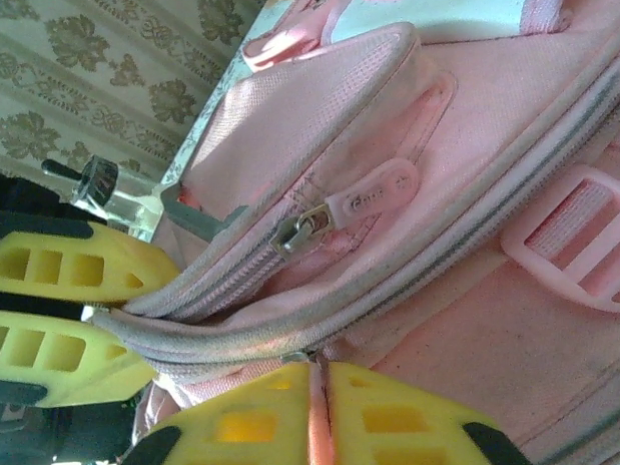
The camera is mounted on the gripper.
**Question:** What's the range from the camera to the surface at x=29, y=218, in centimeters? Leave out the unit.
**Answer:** 13.0

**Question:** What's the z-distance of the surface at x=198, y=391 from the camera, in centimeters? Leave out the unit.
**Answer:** 10.9

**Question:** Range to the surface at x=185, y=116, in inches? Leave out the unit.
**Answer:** 24.2

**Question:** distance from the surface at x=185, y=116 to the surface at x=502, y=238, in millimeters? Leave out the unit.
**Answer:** 594

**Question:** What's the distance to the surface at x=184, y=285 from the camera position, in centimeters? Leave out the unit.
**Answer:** 10.6

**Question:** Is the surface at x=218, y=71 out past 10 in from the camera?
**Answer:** Yes

